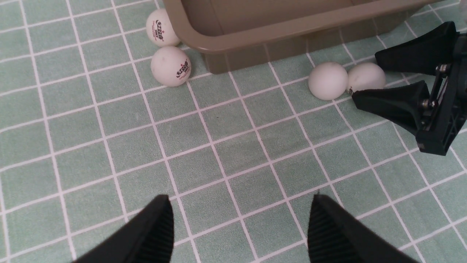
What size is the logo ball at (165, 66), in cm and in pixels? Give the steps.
Actual span ≈ 4.1 cm
Edges: (150, 66), (191, 66)
Apparent span = 191 - 150 = 41 px
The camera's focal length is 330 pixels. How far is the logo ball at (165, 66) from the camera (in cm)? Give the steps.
Depth = focal length · actual span / apparent span = 330 · 4.1 / 41 = 33.0 cm
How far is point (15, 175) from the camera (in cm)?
29.7
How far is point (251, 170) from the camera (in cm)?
32.2
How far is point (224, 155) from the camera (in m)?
0.325
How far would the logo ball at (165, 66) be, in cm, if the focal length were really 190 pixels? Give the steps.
Depth = focal length · actual span / apparent span = 190 · 4.1 / 41 = 19.0 cm
